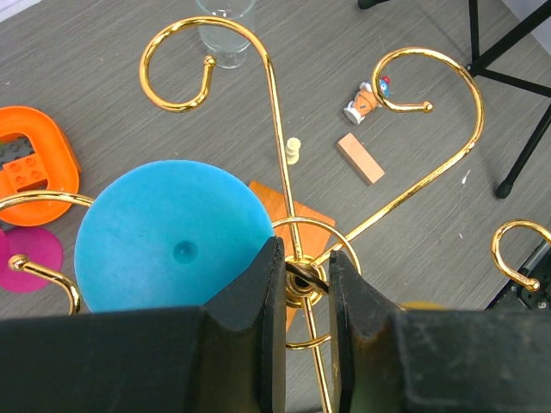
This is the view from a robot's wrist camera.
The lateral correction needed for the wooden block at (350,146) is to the right.
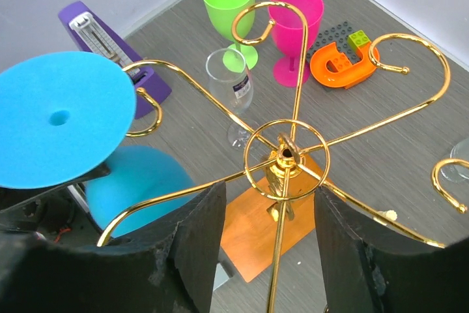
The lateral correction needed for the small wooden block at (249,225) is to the left.
